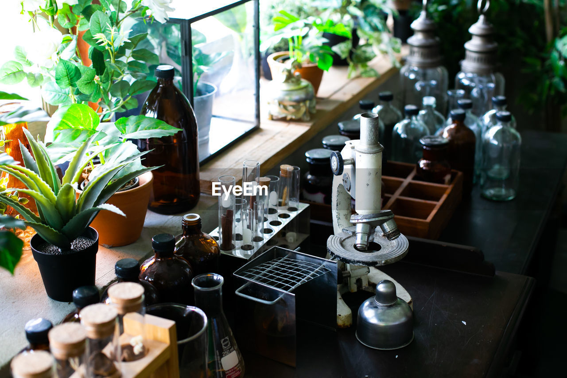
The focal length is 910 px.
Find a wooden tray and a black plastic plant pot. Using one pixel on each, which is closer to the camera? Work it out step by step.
Wooden tray: at (412, 201), depth ≈ 156.2 cm
Black plastic plant pot: at (66, 267), depth ≈ 114.7 cm
Compare the depths: 114.7 < 156.2
Closer: black plastic plant pot
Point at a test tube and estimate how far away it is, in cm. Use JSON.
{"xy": [226, 212], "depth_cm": 128.0}
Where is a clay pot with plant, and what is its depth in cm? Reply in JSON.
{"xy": [105, 157], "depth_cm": 125.0}
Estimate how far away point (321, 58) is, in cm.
181.1
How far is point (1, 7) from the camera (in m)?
1.403
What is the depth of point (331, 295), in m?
1.240
